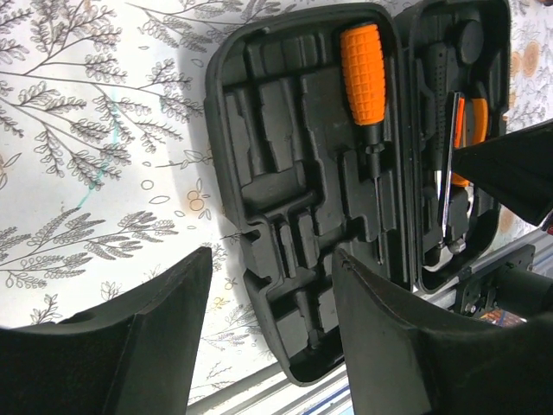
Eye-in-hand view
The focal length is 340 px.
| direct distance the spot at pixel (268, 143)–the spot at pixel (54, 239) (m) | 0.124 |
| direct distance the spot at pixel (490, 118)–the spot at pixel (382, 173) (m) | 0.153 |
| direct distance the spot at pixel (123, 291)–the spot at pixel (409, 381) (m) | 0.177 |
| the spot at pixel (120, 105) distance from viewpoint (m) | 0.173 |
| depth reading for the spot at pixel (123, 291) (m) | 0.196 |
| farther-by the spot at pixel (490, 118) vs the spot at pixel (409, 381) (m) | 0.259 |
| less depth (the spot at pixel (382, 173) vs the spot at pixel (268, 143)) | spot at pixel (268, 143) |
